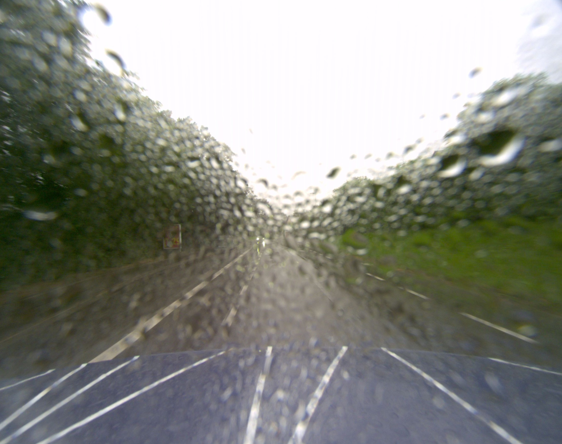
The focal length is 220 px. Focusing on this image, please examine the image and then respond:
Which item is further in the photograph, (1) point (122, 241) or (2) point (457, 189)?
(1) point (122, 241)

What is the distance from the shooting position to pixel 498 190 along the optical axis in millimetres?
7575

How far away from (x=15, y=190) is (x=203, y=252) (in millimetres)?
15105

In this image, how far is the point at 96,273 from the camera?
8924 mm

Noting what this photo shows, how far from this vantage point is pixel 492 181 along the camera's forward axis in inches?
292

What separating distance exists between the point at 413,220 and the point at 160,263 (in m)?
14.3

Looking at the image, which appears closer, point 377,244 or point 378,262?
point 378,262

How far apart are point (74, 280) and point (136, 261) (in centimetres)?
389

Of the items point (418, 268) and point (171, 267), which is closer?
point (418, 268)

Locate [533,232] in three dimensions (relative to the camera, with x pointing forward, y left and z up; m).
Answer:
(6.38, -6.83, -0.32)

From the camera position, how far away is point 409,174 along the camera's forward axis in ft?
38.0

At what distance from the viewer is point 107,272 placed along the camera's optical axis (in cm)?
926

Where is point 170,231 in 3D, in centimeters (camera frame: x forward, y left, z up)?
(1648, 848, -78)

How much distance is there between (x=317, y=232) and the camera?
34080 mm

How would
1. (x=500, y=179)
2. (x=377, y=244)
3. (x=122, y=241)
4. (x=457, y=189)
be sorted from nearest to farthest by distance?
(x=500, y=179) → (x=457, y=189) → (x=122, y=241) → (x=377, y=244)

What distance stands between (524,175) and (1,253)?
14.5 metres

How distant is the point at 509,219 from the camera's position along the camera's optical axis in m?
7.65

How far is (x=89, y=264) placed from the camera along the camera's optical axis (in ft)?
30.1

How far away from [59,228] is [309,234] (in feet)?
123

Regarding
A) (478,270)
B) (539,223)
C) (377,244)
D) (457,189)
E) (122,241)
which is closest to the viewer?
(478,270)

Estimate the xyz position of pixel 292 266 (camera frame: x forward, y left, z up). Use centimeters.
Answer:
(1070, -53, -220)

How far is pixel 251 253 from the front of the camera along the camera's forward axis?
1907cm

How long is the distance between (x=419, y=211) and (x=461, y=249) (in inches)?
166
